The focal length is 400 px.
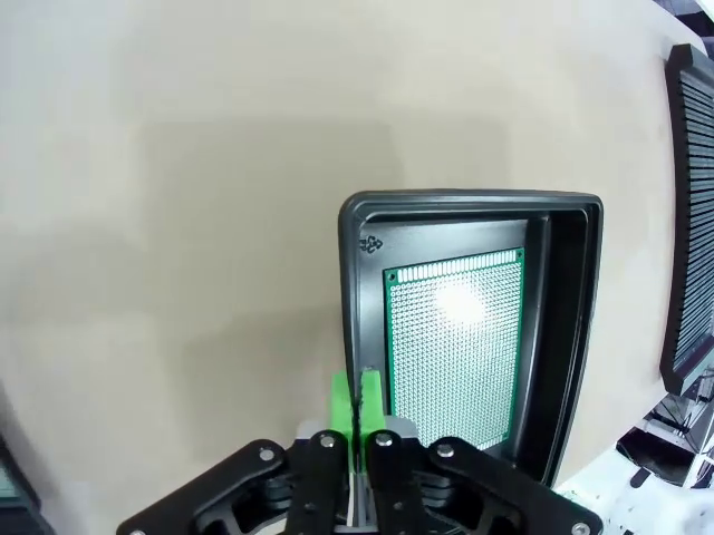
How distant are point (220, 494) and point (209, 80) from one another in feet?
0.616

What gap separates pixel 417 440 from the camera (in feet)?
0.386

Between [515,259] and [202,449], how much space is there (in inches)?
8.31

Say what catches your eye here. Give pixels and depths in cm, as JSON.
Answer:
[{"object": "BCB", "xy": [452, 336], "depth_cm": 18.8}]

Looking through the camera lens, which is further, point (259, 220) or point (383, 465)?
point (259, 220)

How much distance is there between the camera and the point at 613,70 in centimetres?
30.8

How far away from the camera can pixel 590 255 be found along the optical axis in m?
0.181

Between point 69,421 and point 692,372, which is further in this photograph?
point 692,372

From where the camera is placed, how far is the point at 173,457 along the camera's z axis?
21.0 centimetres

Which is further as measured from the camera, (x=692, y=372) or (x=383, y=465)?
(x=692, y=372)

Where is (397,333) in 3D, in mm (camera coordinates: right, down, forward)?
(17, 27, 178)

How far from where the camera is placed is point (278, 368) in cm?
22.8

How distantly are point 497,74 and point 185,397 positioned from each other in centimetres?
29.5

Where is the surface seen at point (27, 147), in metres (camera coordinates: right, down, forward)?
(-0.171, -0.065, 0.148)

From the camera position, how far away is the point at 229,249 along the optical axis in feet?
0.671

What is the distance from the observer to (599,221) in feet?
0.578

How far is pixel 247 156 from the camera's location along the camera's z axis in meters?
0.199

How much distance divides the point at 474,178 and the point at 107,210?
0.225 m
